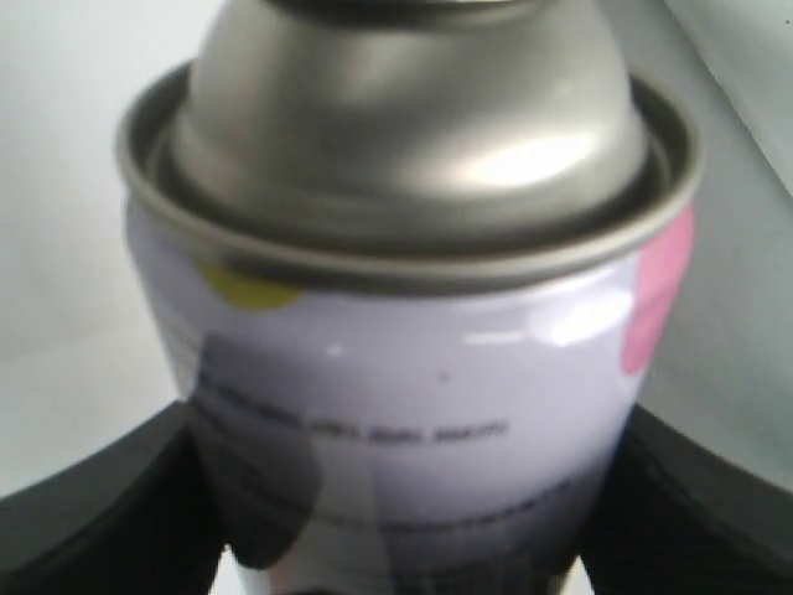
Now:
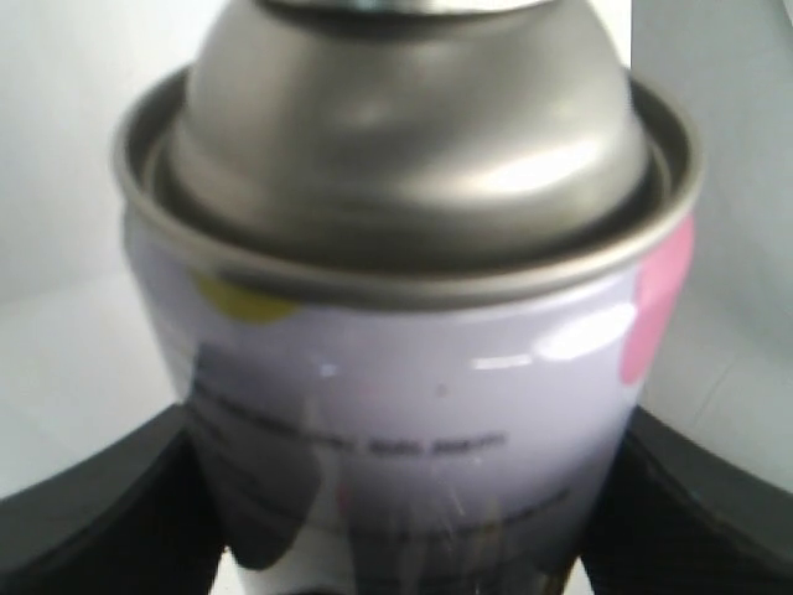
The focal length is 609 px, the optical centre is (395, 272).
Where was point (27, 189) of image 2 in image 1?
out of view
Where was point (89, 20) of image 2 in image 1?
[63, 256]
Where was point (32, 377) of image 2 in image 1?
out of view
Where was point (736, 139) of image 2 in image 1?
[731, 257]
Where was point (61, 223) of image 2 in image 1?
[29, 438]
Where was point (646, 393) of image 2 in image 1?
hidden
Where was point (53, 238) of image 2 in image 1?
[21, 453]
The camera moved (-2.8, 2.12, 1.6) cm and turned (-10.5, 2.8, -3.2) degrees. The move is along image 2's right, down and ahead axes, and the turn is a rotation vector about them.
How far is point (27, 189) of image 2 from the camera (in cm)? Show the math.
Same point in image 1: out of view, so can't triangulate
Depth ~ 15.2 cm
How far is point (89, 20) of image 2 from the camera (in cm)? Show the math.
Same point in image 1: (63, 256)
Lens distortion: small
With the camera's turn undone = (63, 256) rotated by (10.5, -2.8, 3.2) degrees = (19, 120)
Parallax in y = 120 - 20 = 100 px
Pixels from centre = 120 - 272 = -152 px
Depth = (focal length * move down - pixels from centre * move ahead) / parallax = (609 * 2.12 - (-152) * 1.6) / 100 = (1291.08 - (-243.2)) / 100 = 1534.28 / 100 = 15.3 cm
